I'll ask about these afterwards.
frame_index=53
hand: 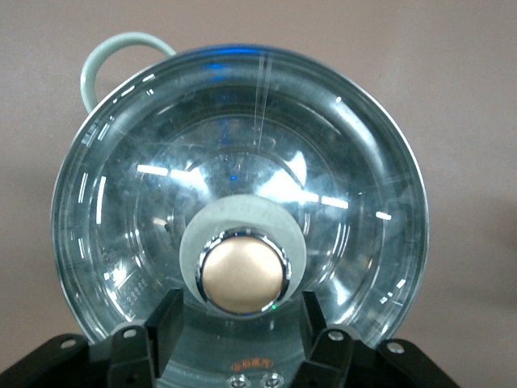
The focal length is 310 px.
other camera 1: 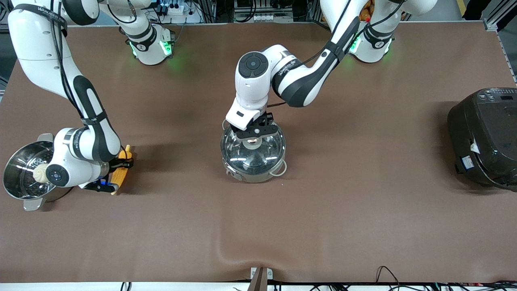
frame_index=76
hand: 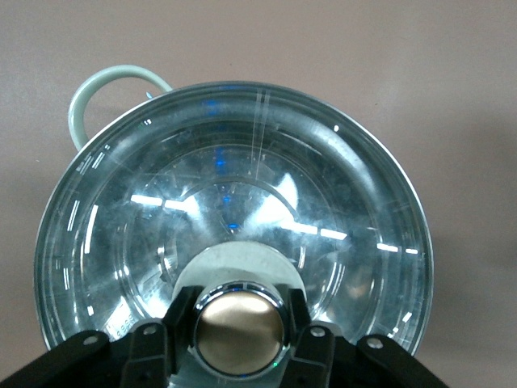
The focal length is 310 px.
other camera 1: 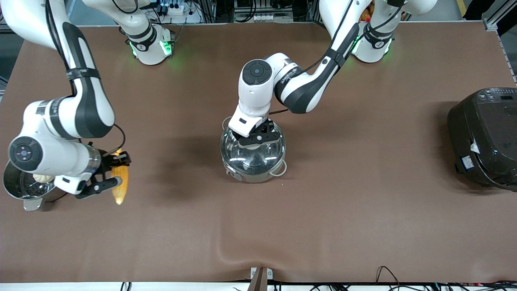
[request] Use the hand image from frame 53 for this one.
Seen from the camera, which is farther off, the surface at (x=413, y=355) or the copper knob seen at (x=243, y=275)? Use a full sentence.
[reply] Seen from the camera, of the surface at (x=413, y=355) and the copper knob seen at (x=243, y=275) the further one is the copper knob seen at (x=243, y=275).
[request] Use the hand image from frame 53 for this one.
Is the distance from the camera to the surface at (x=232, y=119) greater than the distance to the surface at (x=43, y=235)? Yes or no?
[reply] no
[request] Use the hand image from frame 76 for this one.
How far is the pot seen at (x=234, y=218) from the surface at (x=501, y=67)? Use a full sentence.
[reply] The actual distance between the pot seen at (x=234, y=218) and the surface at (x=501, y=67) is close to 34.3 centimetres.
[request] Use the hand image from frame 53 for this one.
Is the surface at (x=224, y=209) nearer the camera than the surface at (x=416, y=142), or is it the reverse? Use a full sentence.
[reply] The nearer to the camera, of the surface at (x=224, y=209) and the surface at (x=416, y=142), is the surface at (x=224, y=209).
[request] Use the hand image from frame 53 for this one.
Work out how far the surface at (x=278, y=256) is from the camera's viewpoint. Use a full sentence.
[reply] Looking through the camera, the surface at (x=278, y=256) is about 14.6 centimetres away.
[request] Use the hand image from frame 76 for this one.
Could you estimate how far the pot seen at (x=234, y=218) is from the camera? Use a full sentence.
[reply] Seen from the camera, the pot seen at (x=234, y=218) lies at a depth of 23.4 centimetres.
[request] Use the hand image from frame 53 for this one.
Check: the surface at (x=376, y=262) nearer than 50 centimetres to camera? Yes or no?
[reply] yes
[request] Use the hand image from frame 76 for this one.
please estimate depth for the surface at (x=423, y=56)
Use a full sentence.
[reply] From where the picture was taken, the surface at (x=423, y=56) is about 33.3 centimetres away.
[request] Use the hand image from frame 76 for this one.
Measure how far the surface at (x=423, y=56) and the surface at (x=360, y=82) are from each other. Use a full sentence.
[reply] Measured point to point, the surface at (x=423, y=56) and the surface at (x=360, y=82) are 7.7 centimetres apart.
